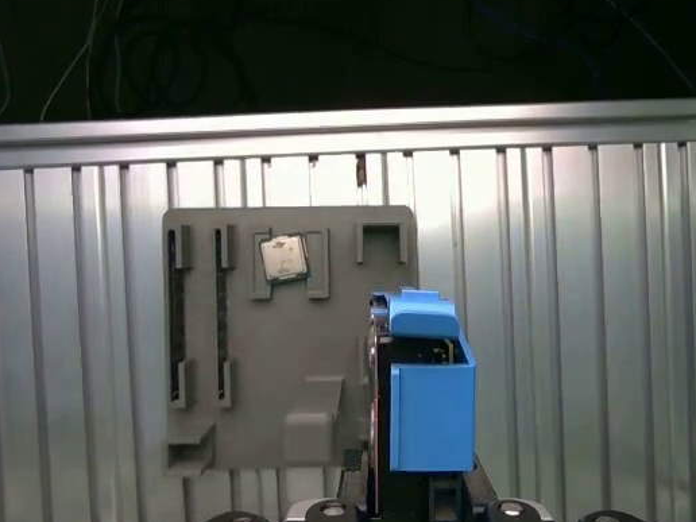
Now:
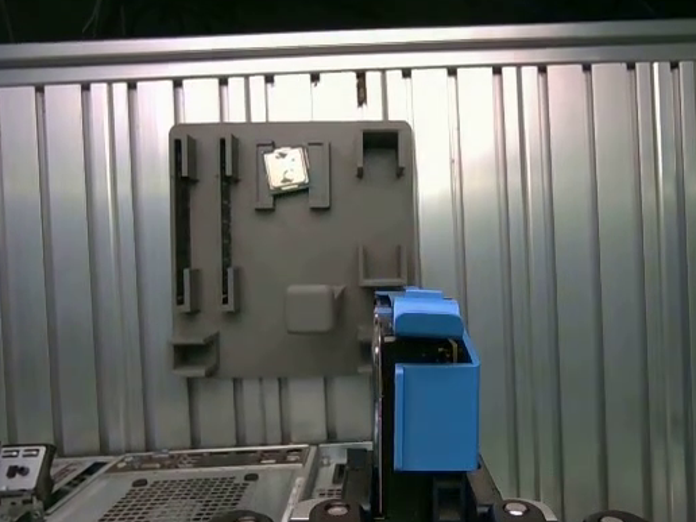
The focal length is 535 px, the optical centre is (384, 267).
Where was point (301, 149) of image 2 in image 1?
[299, 237]
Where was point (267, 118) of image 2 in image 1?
[264, 202]
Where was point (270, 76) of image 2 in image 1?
[267, 158]
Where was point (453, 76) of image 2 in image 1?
[456, 156]
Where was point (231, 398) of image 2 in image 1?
[228, 490]
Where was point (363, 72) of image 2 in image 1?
[363, 153]
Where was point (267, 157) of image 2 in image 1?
[264, 246]
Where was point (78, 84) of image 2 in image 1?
[69, 166]
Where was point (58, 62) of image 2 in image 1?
[48, 143]
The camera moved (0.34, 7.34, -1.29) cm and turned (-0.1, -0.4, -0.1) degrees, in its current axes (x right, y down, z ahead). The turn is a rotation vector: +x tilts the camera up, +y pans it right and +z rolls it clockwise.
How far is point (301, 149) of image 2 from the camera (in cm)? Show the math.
Same point in image 1: (299, 237)
Lens distortion: small
Corrected for the turn = (299, 237) rotated by (0.1, 0.4, 0.1) degrees = (303, 236)
Shift in y = 236 − 149 = 87 px
Pixels from centre = 236 − 267 = -31 px
Depth = (focal length × move down − pixels from centre × move ahead) / shift = (535 × 7.34 − (-31) × (-1.29)) / 87 = (3926.9 − 39.99) / 87 = 3886.91 / 87 = 44.7 cm
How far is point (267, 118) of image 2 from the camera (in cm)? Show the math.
Same point in image 1: (264, 202)
Lens distortion: small
Corrected for the turn = (264, 202) rotated by (0.1, 0.4, 0.1) degrees = (268, 201)
Shift in y = 201 − 118 = 83 px
Pixels from centre = 201 − 267 = -66 px
Depth = (focal length × move down − pixels from centre × move ahead) / shift = (535 × 7.34 − (-66) × (-1.29)) / 83 = (3926.9 − 85.14) / 83 = 3841.76 / 83 = 46.3 cm
